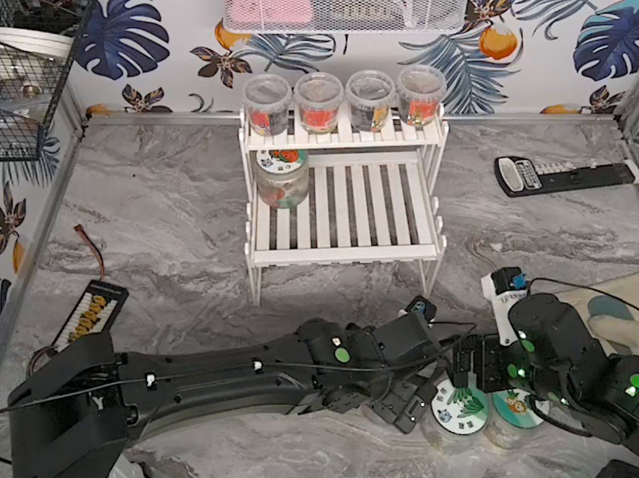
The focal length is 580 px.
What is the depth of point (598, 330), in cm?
92.5
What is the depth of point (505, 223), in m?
1.08
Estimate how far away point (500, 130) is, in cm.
122.9
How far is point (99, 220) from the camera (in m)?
1.08
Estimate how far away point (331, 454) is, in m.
0.82
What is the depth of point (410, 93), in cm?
79.6
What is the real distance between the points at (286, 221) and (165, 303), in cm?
25.7
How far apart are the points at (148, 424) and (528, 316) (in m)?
0.39
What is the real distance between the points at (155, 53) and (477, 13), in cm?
63.0
